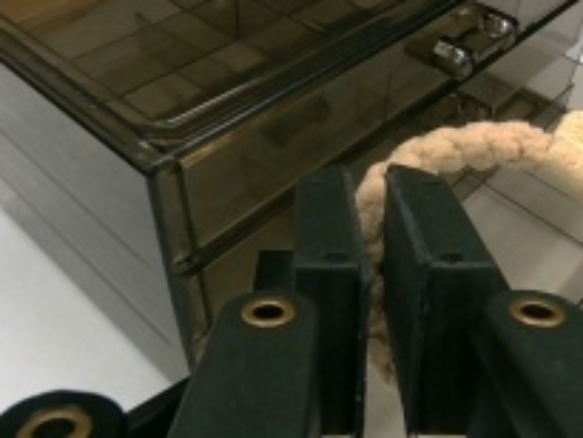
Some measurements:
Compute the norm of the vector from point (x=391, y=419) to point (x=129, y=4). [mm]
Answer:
A string stretched from point (x=391, y=419) to point (x=129, y=4) would measure 182 mm.
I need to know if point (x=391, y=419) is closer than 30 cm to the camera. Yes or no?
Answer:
yes
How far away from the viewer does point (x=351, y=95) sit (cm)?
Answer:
Point (x=351, y=95) sits 16.6 cm from the camera.
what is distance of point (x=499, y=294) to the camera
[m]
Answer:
Point (x=499, y=294) appears at a camera distance of 0.079 m.
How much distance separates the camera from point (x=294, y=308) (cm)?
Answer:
Point (x=294, y=308) has a depth from the camera of 7.6 cm.
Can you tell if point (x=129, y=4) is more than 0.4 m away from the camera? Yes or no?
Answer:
no
